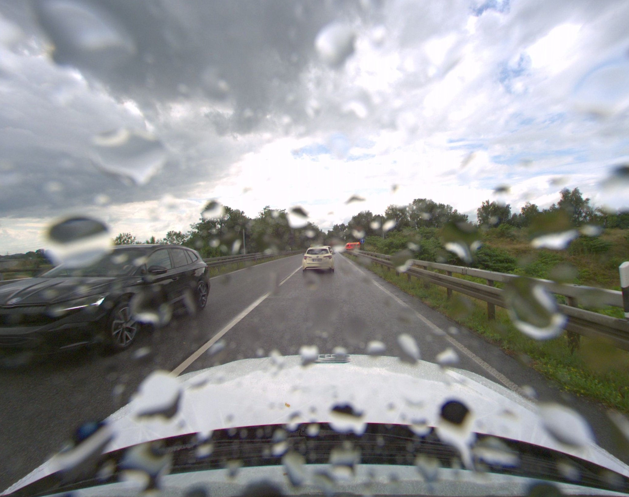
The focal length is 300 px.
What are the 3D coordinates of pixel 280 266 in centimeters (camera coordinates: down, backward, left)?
(128, -2149, 248)

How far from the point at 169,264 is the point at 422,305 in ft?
20.6

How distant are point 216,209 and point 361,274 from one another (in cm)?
5710

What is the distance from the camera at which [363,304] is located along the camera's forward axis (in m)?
7.59

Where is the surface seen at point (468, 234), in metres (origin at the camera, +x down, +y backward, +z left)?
(-2.66, -57.13, -30.03)

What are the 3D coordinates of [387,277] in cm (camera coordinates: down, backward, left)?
(122, -1280, -317)

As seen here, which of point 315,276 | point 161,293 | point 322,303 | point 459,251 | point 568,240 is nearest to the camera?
point 161,293

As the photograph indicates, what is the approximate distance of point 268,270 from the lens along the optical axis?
61.8 feet

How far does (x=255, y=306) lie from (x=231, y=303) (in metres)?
0.94

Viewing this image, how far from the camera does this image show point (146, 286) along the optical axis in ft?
17.2

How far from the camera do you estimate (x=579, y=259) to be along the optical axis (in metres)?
47.6

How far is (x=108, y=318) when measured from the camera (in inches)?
198

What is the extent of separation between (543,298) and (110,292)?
6570 millimetres

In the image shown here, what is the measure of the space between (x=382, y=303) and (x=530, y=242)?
62976 millimetres

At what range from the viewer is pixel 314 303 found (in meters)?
7.65

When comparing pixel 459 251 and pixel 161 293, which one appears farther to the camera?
pixel 459 251

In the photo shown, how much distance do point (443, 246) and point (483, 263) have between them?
4034 mm

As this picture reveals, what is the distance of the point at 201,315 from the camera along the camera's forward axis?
22.0 feet

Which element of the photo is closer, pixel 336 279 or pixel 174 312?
pixel 174 312

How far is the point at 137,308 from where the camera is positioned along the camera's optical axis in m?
5.14

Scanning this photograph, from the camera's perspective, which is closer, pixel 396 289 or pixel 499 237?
pixel 396 289

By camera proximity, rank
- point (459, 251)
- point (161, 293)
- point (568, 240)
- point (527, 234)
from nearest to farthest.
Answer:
point (161, 293)
point (459, 251)
point (568, 240)
point (527, 234)

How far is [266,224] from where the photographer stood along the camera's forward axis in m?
49.0
